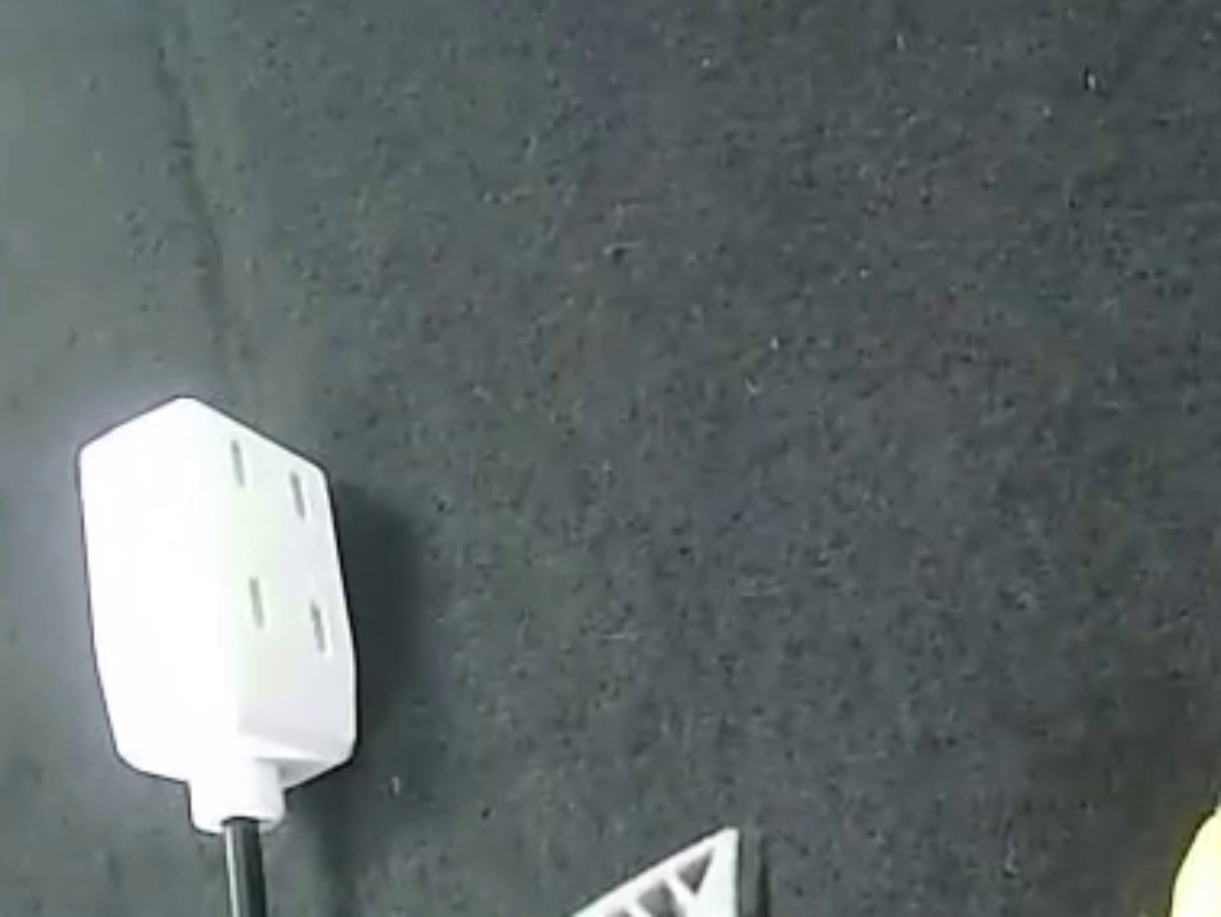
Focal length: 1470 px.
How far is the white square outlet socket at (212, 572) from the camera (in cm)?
20.1
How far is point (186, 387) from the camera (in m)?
0.247
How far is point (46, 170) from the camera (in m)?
0.281
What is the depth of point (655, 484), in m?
0.205
